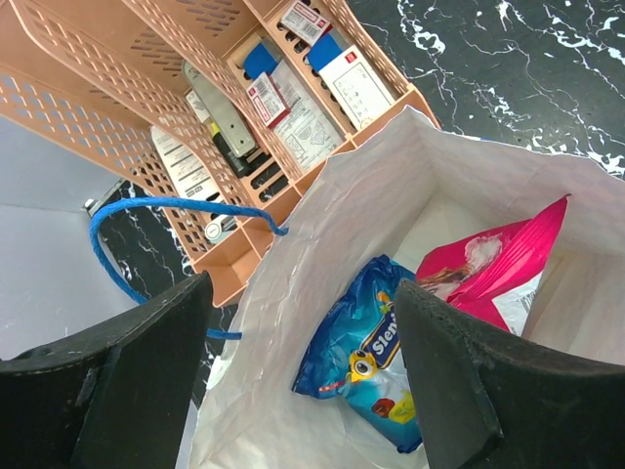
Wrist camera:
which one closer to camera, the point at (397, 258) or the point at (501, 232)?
the point at (501, 232)

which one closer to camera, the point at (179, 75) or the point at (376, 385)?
the point at (376, 385)

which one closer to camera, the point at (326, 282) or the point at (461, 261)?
the point at (461, 261)

